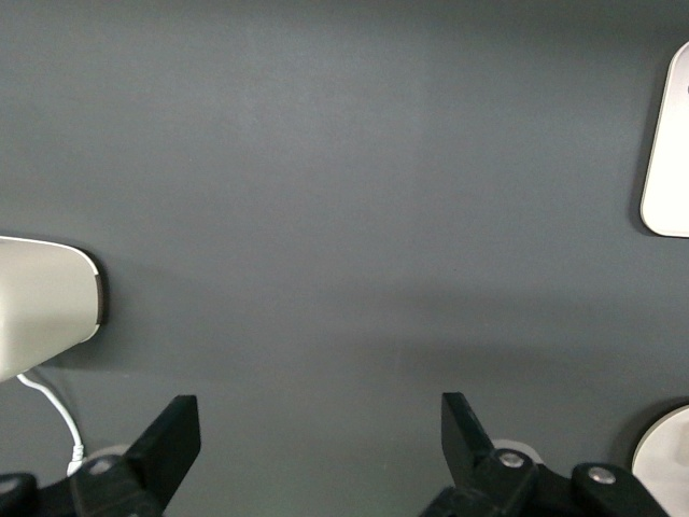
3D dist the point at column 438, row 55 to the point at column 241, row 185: 28.3cm
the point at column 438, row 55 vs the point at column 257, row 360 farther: The point at column 257, row 360
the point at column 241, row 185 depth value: 52.7cm
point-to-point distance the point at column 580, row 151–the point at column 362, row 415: 43.8cm
